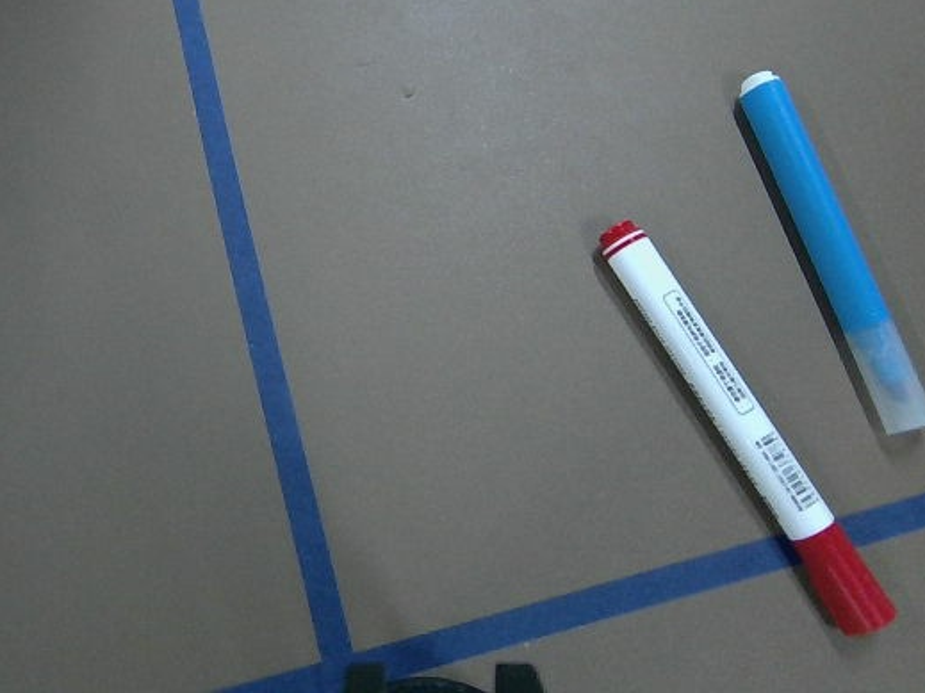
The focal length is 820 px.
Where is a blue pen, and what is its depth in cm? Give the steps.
Position in the image: (859, 309)
Edge pixels: (756, 73), (913, 429)
Size in the image = √((913 - 756)² + (429 - 73)²) = 389 px
Real size ≈ 13.1 cm
Depth = focal length · real size / size in the image = 820 · 13.1 / 389 = 27.6 cm
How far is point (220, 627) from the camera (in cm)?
25.2
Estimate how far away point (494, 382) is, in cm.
27.5
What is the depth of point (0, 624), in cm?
25.3
